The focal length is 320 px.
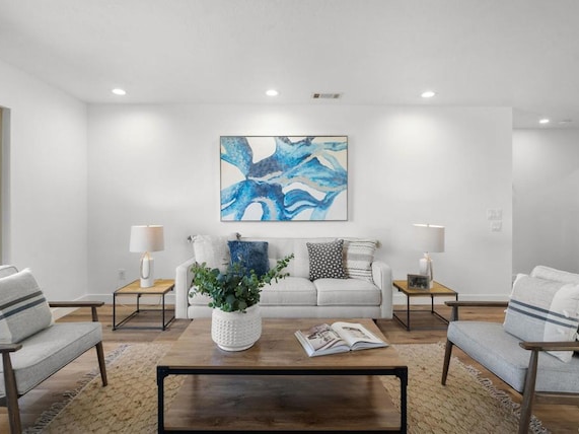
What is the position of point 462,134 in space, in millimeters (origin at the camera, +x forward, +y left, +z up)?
(4169, -2219, 1059)

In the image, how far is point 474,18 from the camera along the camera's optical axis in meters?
2.20

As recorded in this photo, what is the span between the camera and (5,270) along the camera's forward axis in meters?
2.16

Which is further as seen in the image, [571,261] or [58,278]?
[571,261]

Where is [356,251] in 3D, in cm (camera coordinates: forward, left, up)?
(367, -76, -39)

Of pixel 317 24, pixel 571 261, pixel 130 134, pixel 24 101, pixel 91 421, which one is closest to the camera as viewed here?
pixel 91 421

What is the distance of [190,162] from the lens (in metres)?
4.08

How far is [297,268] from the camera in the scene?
3.73 metres

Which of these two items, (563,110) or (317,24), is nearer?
(317,24)

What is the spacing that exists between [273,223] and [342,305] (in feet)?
4.57

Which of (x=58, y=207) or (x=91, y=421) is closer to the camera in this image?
(x=91, y=421)

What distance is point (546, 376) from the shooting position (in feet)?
5.27

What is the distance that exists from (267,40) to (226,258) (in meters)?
2.19

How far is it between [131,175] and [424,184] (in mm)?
3742

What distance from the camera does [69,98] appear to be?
373cm

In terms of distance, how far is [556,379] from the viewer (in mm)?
1603

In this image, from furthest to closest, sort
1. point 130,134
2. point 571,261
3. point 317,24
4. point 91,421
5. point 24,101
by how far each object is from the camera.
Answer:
point 571,261 → point 130,134 → point 24,101 → point 317,24 → point 91,421

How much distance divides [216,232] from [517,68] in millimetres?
3576

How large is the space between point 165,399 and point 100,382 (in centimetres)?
59

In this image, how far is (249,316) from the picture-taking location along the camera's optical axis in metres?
1.86

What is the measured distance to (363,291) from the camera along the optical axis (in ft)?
10.6

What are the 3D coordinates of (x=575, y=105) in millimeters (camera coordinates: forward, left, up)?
(4134, -3611, 1404)

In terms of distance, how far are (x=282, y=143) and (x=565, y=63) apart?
9.26ft
